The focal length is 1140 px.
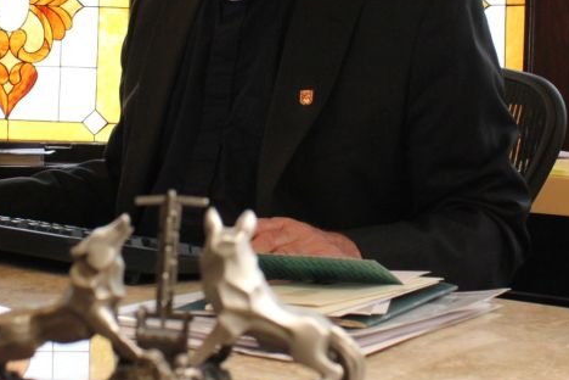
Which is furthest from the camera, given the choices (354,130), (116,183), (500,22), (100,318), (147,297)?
(500,22)

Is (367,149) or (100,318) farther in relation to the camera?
(367,149)

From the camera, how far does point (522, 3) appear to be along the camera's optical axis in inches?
148

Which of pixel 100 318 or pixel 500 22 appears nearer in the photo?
pixel 100 318

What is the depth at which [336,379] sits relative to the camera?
53 cm

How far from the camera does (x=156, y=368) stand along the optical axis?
53 cm

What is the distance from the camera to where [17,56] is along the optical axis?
4.14m

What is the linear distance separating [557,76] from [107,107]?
1.61 meters

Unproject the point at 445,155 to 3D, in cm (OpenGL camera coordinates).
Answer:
(24, 5, -169)

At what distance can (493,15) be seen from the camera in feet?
12.5

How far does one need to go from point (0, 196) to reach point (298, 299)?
91 cm

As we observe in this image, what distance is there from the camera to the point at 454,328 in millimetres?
1056

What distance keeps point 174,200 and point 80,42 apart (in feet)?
12.3

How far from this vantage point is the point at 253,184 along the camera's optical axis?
1895 mm

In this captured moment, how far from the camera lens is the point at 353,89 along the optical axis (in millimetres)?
1762

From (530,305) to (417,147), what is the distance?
57 centimetres

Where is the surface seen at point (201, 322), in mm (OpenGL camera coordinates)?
(-65, -101, -890)

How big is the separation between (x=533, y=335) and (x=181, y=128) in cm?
106

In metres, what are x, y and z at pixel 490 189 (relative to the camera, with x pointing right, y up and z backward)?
(0.29, 0.00, -1.64)

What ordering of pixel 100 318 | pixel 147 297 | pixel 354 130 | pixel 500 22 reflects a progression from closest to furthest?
pixel 100 318 < pixel 147 297 < pixel 354 130 < pixel 500 22

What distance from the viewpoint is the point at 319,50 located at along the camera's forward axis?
1785 mm

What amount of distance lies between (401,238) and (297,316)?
2.94 feet

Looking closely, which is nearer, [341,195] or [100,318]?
[100,318]
